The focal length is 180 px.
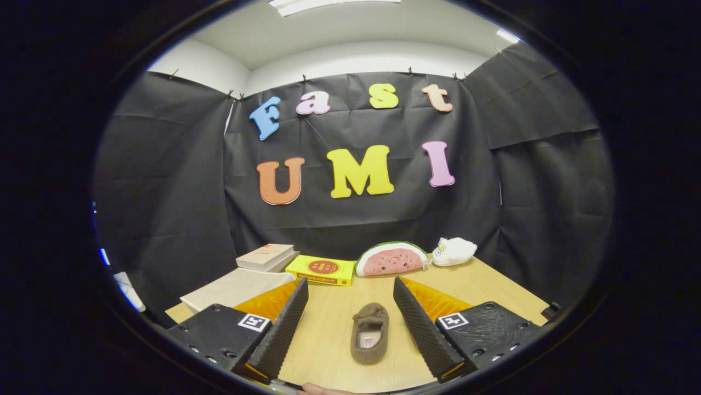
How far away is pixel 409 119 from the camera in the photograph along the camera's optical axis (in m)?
0.957

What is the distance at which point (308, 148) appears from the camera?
1.034 m

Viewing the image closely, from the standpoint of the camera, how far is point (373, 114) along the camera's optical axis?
0.983m

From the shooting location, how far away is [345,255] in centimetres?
95.6

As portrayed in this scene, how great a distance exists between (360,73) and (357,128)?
2.040 feet

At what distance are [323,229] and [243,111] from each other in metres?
1.373

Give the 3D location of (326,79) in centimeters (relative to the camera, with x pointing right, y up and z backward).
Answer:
(-22.5, 107.6, -103.8)

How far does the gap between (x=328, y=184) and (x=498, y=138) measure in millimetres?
1125

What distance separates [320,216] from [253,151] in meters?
0.759

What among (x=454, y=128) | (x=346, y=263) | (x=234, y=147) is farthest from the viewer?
(x=234, y=147)

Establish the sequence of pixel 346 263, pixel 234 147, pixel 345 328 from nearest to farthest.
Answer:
pixel 345 328 < pixel 346 263 < pixel 234 147

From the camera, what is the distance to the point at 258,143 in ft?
3.580

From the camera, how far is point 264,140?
1.087m

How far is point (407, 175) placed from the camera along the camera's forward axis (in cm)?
94.2

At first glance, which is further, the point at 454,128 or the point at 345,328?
the point at 454,128

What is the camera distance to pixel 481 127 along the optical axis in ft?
2.824

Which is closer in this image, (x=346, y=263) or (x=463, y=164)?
(x=346, y=263)

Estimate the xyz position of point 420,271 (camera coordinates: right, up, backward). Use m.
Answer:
(0.258, -0.324, -0.614)

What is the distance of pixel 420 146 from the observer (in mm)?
940

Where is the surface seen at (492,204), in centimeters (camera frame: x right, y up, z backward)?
(84.8, -2.8, -85.5)

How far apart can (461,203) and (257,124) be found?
1.572m

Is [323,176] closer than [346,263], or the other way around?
[346,263]

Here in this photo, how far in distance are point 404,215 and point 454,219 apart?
31.2 centimetres
